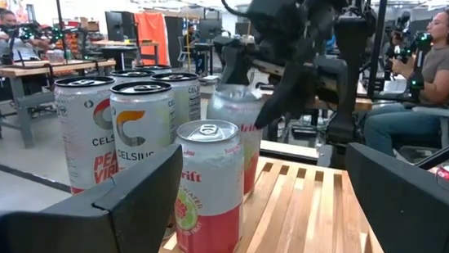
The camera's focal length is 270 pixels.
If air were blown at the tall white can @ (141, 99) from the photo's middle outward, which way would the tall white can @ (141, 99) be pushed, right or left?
left
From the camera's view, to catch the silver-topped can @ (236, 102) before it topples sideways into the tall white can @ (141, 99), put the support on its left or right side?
left
